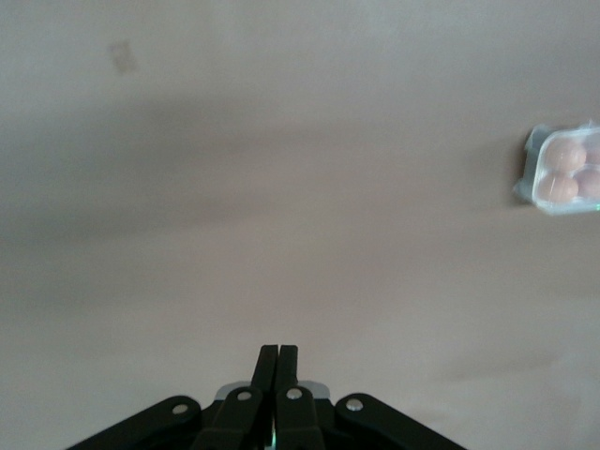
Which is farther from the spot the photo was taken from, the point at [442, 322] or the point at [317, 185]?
point at [442, 322]
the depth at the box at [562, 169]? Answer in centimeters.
44.3
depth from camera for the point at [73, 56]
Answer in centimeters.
38.6
